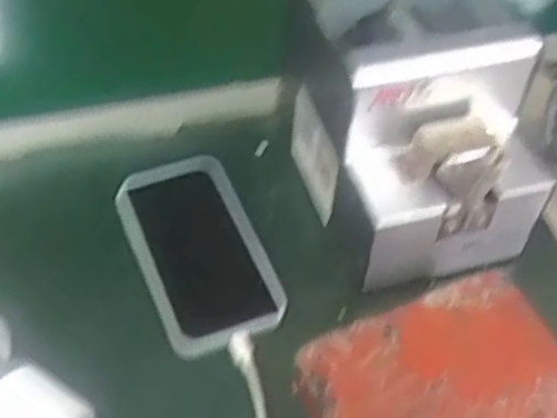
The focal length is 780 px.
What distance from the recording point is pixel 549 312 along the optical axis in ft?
1.702

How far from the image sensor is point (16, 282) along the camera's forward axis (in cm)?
51.1

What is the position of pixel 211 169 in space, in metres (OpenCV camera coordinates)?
(-0.049, -0.029, 0.575)

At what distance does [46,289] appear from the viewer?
51.5 cm

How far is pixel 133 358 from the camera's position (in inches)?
19.05

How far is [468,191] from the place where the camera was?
48.1 centimetres

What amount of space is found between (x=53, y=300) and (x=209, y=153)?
0.154 meters

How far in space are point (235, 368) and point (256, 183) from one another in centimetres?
15.0

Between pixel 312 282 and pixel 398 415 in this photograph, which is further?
pixel 312 282

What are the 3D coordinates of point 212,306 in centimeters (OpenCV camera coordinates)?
(-4.2, 6.2, 50.2)

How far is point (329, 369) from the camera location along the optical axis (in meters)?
0.441

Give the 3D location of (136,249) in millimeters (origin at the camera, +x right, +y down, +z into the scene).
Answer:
(-96, 27, 535)

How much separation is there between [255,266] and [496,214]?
0.531 ft

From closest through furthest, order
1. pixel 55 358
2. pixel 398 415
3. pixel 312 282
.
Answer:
pixel 398 415, pixel 55 358, pixel 312 282

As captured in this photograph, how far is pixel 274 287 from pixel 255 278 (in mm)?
14

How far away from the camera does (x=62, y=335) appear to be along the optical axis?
0.492m

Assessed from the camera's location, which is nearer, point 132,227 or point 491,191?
point 491,191

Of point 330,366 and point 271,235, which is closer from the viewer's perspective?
point 330,366

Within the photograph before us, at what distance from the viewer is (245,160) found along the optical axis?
1.931ft

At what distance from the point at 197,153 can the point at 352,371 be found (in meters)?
0.216

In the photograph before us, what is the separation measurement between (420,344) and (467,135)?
129 mm

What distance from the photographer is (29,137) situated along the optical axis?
610 mm

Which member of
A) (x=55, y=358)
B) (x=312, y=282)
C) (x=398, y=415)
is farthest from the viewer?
(x=312, y=282)
